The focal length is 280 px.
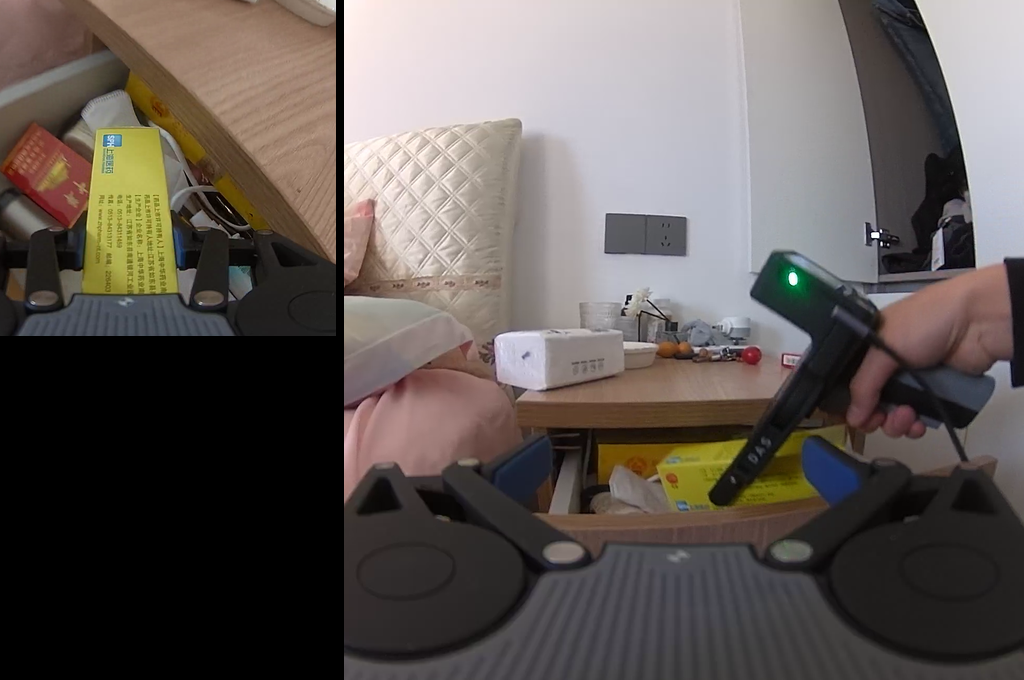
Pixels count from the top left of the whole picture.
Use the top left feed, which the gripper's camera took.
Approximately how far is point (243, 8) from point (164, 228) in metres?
0.20

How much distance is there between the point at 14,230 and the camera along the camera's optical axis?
0.18 metres

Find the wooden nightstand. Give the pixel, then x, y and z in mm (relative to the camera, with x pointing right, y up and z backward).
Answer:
[274, 85], at (71, 51, -168)

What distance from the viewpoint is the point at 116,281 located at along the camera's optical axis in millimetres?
97

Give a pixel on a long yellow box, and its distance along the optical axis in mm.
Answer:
[128, 195], 122 mm

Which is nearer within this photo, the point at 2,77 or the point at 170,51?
the point at 170,51

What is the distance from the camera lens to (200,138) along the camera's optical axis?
6.26 inches

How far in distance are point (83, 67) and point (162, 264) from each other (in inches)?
7.63

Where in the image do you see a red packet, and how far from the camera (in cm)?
(50, 176), 20.6 cm

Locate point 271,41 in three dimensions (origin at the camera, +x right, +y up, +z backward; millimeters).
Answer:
(85, 97, -197)

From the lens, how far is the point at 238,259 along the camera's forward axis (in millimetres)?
88

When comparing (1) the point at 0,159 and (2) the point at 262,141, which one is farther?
(1) the point at 0,159

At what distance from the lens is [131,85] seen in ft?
0.81

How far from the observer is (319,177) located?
14.2 centimetres

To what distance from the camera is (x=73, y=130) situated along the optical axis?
0.23 m

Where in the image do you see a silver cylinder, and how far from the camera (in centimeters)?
(12,214), 17.7 centimeters

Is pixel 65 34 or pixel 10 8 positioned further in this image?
pixel 65 34

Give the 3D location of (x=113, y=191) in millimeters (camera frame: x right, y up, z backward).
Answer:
(-24, -10, -123)

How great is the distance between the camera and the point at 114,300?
60 millimetres

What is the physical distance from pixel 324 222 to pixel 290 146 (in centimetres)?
4.5

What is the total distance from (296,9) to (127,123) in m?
0.22

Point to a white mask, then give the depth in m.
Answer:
(111, 112), 0.220 m
